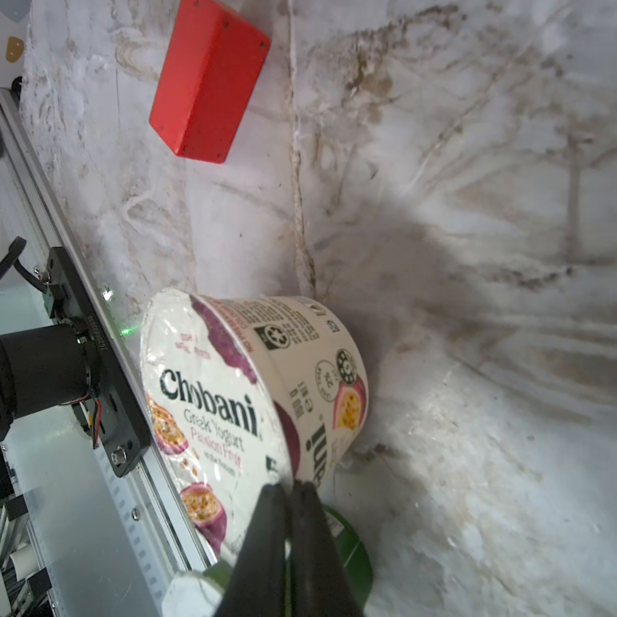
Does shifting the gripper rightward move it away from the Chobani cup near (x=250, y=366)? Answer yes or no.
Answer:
Yes
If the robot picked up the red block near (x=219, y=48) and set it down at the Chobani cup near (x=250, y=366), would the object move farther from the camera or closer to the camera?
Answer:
Closer
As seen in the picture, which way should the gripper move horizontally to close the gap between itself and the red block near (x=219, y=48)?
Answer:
Left
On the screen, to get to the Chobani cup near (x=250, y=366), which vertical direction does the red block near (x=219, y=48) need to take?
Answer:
Down
